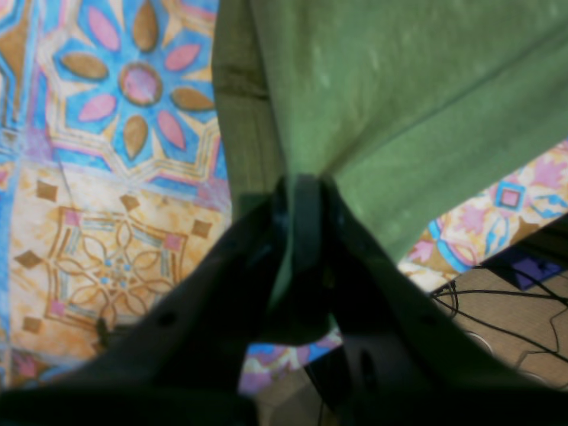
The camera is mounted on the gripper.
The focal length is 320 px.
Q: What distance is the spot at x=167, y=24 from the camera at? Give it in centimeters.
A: 13.7 cm from the camera.
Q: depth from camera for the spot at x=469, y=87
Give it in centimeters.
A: About 13.5 cm.
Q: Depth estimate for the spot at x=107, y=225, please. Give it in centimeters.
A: 15.1 cm or so.
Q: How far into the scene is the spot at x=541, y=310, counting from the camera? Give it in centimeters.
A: I'd say 95.2 cm.
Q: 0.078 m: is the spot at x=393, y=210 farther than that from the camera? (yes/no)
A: yes
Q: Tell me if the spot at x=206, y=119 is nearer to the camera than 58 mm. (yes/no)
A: no
